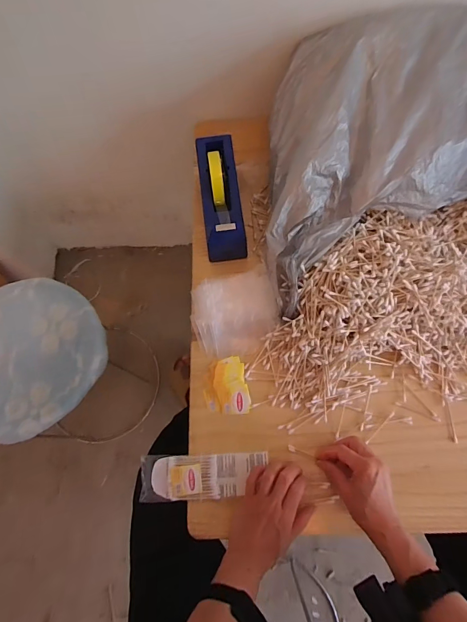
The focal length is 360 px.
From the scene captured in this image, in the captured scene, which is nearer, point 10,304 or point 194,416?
point 194,416

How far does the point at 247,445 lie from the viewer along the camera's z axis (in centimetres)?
54.1

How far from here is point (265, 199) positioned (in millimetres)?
671

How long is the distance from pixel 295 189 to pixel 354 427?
37.2 centimetres

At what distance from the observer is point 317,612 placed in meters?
0.86

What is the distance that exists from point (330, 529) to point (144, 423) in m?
0.58

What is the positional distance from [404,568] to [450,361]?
0.30 meters

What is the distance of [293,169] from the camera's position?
524 millimetres

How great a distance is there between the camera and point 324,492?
1.671 ft

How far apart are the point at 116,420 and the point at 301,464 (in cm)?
69.5

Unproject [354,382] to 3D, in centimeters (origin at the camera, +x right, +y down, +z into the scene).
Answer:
(19.0, 11.2, 55.9)

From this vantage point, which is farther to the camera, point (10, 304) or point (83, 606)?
point (83, 606)

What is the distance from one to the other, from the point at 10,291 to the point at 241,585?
0.66 metres

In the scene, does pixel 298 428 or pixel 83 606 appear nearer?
pixel 298 428

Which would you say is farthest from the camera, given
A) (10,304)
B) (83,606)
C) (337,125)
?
(83,606)

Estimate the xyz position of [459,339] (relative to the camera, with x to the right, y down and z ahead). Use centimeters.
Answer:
(34.8, 4.4, 54.7)

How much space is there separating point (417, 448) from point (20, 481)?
1024 millimetres

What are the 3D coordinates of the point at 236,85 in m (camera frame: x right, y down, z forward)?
(0.009, -0.637, 1.000)

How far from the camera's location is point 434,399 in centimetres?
54.5

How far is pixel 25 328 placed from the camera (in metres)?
0.69

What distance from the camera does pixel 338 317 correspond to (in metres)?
0.52

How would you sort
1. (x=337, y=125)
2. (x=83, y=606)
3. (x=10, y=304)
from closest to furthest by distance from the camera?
(x=337, y=125) < (x=10, y=304) < (x=83, y=606)

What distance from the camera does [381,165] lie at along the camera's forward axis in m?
0.52
